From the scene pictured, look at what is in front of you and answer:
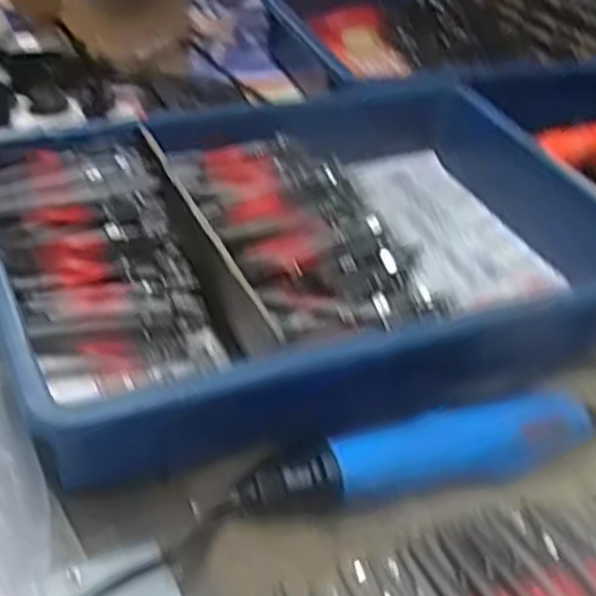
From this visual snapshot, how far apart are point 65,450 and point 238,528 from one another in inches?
3.84

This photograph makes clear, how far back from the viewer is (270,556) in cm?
43.5

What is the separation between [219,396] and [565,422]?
20.0 cm

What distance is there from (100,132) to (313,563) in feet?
1.096

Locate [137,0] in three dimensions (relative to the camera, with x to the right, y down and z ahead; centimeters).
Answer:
(-15.1, -28.1, 79.2)

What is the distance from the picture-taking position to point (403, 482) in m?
0.468

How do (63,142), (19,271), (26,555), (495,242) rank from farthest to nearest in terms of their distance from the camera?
(495,242) → (63,142) → (19,271) → (26,555)

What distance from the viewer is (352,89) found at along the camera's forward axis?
73.4 centimetres

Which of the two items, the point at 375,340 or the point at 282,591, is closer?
the point at 282,591

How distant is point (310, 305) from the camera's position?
0.522 meters

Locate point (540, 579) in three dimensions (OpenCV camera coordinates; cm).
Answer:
(12.0, 14.0, 42.8)

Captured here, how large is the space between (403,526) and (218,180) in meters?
0.272

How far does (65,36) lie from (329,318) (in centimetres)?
39.5

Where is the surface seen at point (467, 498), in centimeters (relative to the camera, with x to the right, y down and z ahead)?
(9.4, 11.1, 47.6)

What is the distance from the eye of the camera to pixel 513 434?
48.2cm

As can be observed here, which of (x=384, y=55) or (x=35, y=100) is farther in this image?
(x=384, y=55)

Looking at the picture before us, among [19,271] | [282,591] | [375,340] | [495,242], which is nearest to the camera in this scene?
[282,591]

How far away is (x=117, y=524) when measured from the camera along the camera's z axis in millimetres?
431

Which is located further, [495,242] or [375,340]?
[495,242]

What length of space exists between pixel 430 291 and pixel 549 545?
17.2cm

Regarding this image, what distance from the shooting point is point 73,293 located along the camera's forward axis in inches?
20.97

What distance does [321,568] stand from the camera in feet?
1.442

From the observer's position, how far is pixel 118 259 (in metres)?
0.543
